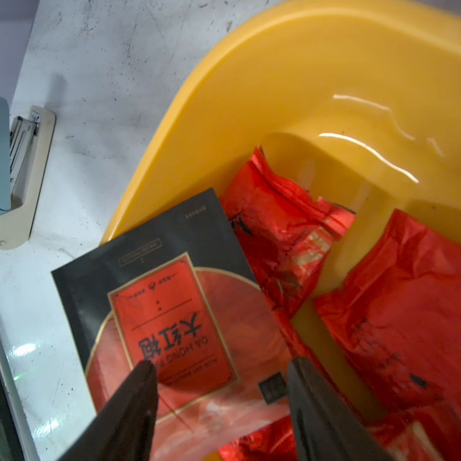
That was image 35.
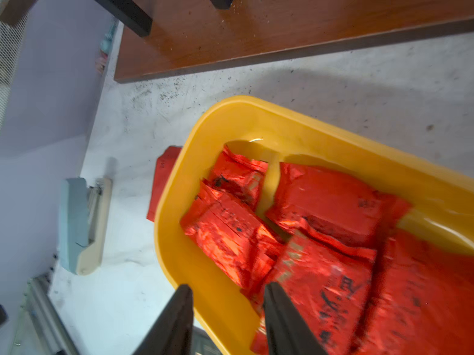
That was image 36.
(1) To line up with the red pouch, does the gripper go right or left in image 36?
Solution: Right.
